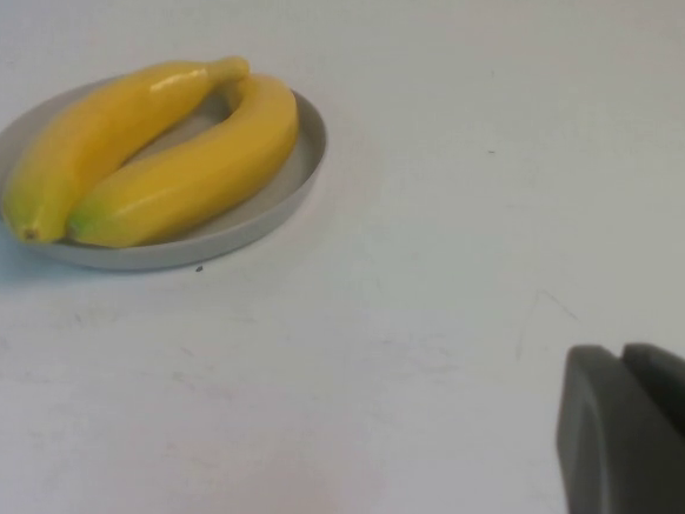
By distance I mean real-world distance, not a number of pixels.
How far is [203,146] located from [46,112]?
0.496ft

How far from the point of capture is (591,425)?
0.299ft

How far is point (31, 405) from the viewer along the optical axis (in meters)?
0.282

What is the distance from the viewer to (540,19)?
0.571 metres

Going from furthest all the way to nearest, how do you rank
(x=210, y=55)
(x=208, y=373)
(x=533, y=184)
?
(x=210, y=55) → (x=533, y=184) → (x=208, y=373)

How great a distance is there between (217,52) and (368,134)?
0.164 m

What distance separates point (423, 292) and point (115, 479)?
154mm

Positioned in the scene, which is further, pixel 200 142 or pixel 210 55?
pixel 210 55

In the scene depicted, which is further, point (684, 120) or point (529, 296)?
point (684, 120)

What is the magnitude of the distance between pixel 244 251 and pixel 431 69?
9.06 inches

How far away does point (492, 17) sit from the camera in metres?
0.576

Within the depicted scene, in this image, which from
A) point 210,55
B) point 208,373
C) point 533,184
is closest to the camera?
point 208,373

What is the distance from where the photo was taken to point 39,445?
0.268 metres

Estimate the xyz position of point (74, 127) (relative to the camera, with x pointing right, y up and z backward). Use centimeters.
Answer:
(-13.3, 6.4, -35.4)

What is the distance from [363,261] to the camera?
347 mm

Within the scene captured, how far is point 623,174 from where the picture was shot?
40.2 centimetres

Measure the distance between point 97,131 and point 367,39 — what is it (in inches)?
10.08

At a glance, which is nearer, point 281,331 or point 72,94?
point 281,331

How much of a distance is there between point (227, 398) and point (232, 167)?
12.0 centimetres

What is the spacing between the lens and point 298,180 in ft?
1.314

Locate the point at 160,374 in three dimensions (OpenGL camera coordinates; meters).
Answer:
(-0.075, -0.049, -0.293)

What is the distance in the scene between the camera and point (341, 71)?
0.507 m

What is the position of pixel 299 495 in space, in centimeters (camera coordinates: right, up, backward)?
(-1.5, -8.5, -25.1)
